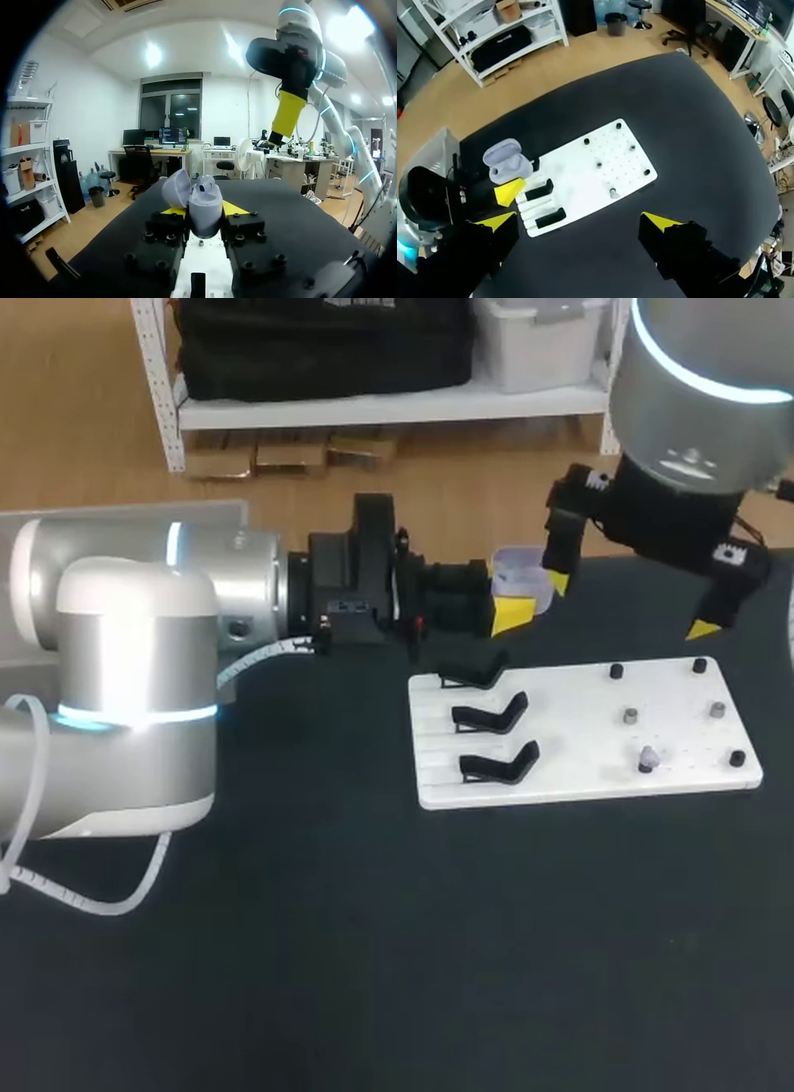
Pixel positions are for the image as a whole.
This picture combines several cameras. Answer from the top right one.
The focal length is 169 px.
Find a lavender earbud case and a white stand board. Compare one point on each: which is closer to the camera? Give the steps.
Lavender earbud case: at (507, 161), depth ≈ 17.8 cm
White stand board: at (620, 141), depth ≈ 36.2 cm
Depths: 17.8 < 36.2
Answer: lavender earbud case
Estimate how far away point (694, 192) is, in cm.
30.6
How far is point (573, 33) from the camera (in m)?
1.72
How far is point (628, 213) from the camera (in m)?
0.32
